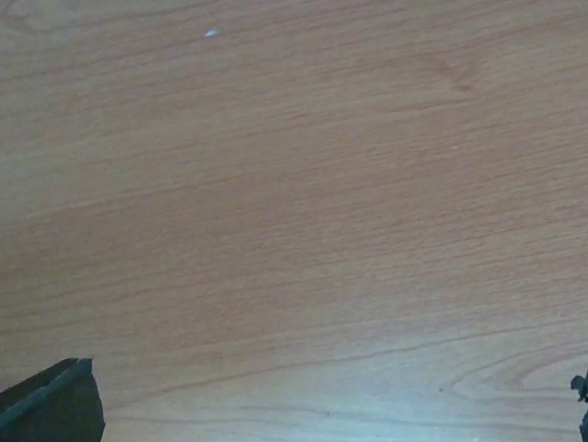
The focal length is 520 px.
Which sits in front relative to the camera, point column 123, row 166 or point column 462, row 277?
point column 462, row 277

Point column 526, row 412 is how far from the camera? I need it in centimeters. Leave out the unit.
20.0

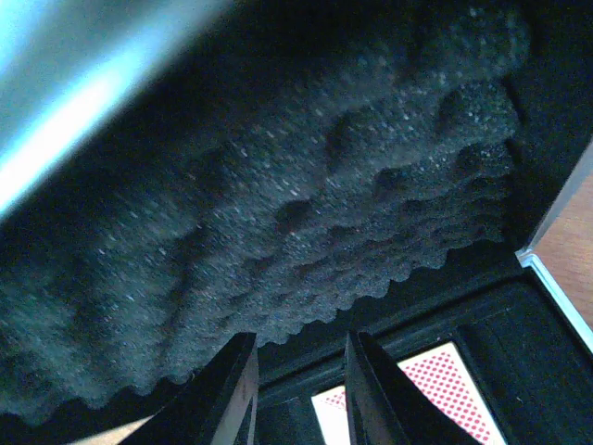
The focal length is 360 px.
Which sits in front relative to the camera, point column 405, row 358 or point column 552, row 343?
point column 552, row 343

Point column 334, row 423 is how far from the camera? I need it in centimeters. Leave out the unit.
21.1

